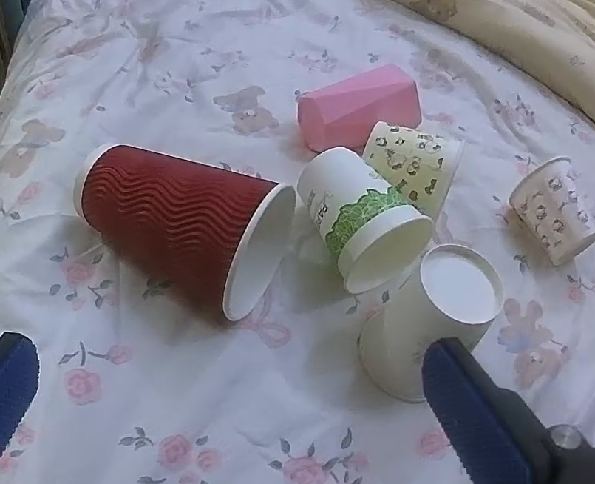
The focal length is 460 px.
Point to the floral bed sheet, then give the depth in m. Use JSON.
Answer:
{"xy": [196, 474], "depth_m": 0.215}

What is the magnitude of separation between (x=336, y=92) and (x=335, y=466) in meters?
0.28

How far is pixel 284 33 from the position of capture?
19.60 inches

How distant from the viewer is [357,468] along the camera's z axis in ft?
0.78

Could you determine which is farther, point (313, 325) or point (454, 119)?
point (454, 119)

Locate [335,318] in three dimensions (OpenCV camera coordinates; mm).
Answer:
(26, 51, 300)

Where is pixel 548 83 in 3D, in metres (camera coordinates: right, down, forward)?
(0.335, -0.194, 0.503)

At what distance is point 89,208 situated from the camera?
0.872 feet

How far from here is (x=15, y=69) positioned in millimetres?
403

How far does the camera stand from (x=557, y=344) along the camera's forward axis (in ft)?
0.99

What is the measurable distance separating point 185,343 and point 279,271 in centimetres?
8.3

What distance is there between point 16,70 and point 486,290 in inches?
19.06

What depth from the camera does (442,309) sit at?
220mm

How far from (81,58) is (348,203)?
316mm

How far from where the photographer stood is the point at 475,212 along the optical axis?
0.38 meters

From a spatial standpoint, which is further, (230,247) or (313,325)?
(313,325)

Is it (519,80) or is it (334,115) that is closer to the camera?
(334,115)

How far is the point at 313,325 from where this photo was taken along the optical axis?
29.3 cm
